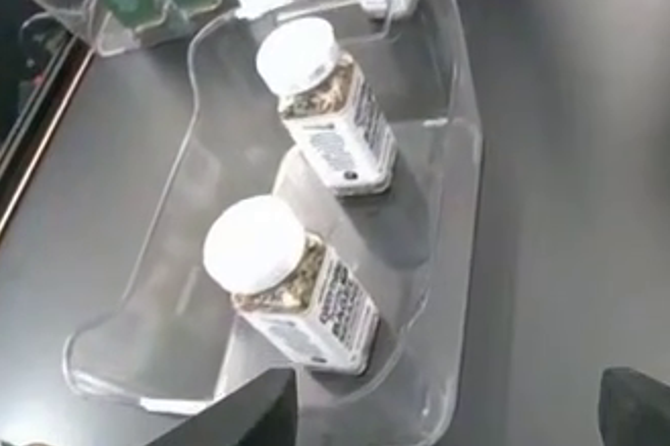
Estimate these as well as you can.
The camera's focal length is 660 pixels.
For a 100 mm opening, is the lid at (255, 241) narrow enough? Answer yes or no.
Yes

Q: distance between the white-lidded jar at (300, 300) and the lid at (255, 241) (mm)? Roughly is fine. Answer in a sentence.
The Euclidean distance from the white-lidded jar at (300, 300) to the lid at (255, 241) measures 34 mm.

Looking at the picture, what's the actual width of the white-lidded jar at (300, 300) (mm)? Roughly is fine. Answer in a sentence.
To grasp the white-lidded jar at (300, 300), the gripper must open about 52 mm.

